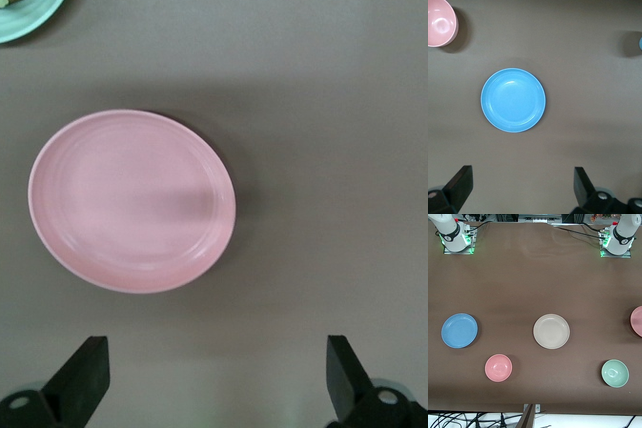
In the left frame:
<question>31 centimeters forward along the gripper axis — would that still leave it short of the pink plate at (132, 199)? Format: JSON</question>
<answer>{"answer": false}</answer>
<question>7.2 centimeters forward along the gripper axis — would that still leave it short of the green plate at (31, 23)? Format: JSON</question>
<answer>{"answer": true}</answer>
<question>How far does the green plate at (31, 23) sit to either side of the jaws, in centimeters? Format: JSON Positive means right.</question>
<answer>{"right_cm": -16}</answer>
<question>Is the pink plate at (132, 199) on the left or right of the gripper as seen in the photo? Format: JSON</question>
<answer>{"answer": "left"}</answer>
